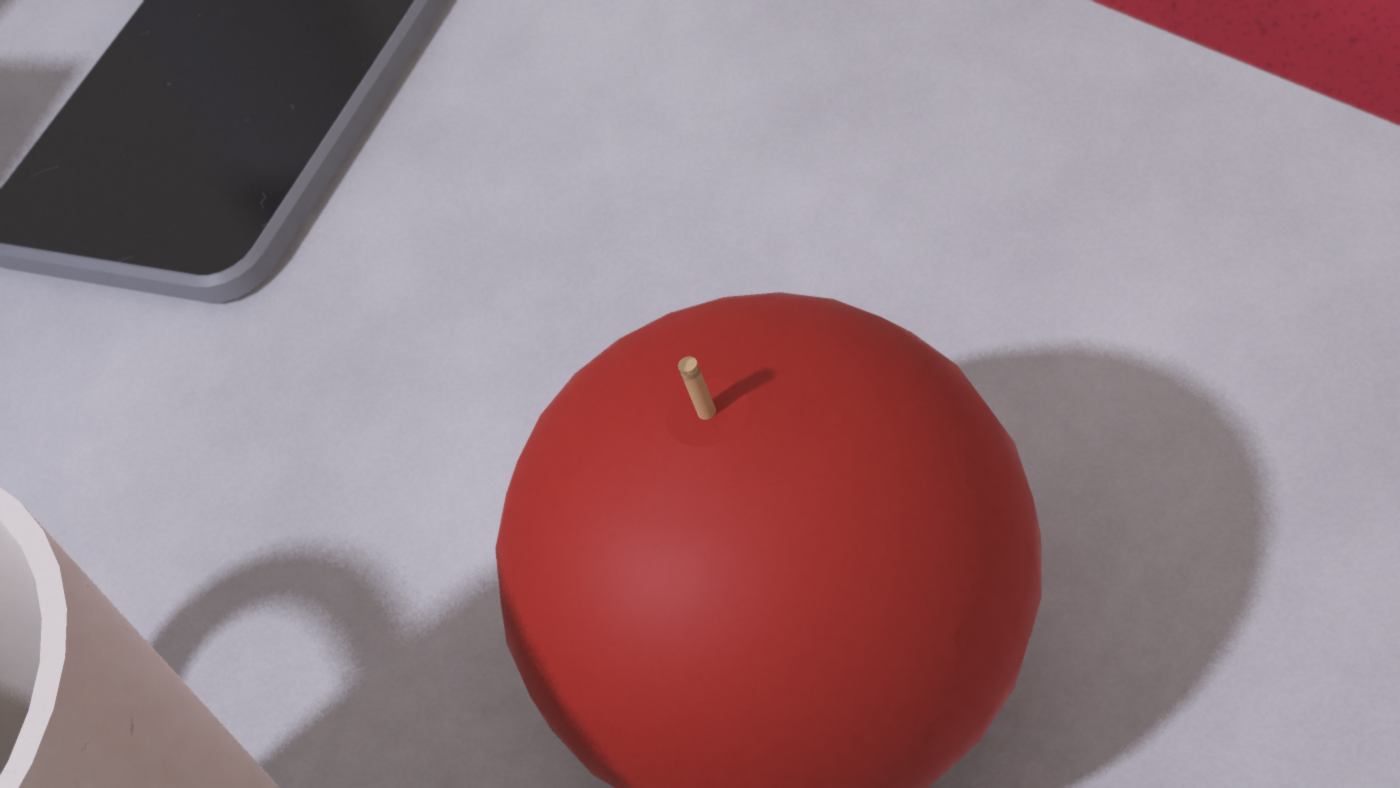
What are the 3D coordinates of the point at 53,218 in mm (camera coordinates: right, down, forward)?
(-140, -38, 418)

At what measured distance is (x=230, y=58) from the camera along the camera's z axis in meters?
0.438

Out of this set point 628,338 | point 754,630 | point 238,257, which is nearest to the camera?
point 754,630

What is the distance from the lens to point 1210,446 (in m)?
0.317

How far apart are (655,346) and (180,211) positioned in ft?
0.588

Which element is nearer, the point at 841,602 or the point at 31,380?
the point at 841,602

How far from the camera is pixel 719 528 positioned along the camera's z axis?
0.802 ft

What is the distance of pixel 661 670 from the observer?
24.6 centimetres

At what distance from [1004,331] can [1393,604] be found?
84mm

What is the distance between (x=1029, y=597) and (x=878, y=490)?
3.3 centimetres

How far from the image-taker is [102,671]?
0.218 metres

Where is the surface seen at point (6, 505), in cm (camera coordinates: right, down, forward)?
(-8.1, 1.3, 22.6)

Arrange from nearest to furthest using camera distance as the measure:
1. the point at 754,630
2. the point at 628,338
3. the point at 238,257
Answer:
the point at 754,630 < the point at 628,338 < the point at 238,257

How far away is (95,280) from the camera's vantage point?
0.410 meters

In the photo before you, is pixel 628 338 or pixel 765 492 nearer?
pixel 765 492

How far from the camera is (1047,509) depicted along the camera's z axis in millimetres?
318

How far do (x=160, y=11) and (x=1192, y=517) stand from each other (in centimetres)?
27.7

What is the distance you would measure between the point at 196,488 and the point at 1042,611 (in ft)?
0.540

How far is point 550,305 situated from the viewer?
37.5cm

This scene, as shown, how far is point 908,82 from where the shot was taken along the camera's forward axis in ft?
1.276

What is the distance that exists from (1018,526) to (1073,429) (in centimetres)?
6.9

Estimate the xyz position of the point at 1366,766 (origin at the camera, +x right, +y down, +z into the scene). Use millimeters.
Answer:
(96, 54, 277)

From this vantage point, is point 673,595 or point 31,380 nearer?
point 673,595
